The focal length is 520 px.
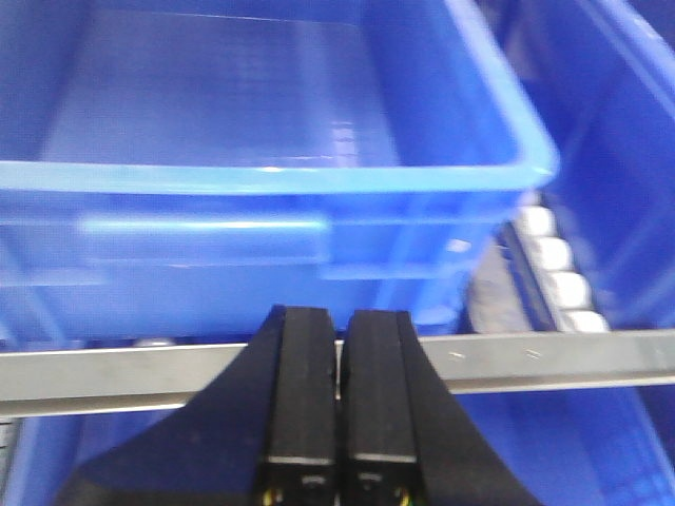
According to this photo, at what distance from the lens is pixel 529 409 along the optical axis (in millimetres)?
932

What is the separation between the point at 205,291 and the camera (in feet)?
0.95

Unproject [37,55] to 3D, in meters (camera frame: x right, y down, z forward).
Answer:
(-0.226, -0.137, 0.413)

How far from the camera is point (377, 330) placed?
111 mm

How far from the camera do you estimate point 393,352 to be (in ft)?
0.34

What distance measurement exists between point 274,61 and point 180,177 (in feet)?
1.18

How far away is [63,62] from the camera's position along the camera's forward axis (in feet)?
1.53

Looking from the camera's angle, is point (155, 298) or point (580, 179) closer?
point (155, 298)

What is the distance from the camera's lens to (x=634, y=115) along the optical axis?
345 millimetres

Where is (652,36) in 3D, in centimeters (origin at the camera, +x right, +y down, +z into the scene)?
(21.0, -12.4, 33.6)

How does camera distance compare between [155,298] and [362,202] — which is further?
[155,298]

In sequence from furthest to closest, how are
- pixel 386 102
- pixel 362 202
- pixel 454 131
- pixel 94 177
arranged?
pixel 386 102, pixel 454 131, pixel 362 202, pixel 94 177

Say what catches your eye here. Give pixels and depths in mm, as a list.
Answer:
- steel shelf rail (591, 352): 373 mm
- blue bin (264, 179): 222 mm

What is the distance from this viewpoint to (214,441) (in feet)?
0.25

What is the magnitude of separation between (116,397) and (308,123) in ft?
0.91

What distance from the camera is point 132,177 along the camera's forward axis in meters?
0.21

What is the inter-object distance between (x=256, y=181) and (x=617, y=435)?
0.84 metres

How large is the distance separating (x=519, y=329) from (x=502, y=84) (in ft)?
0.55
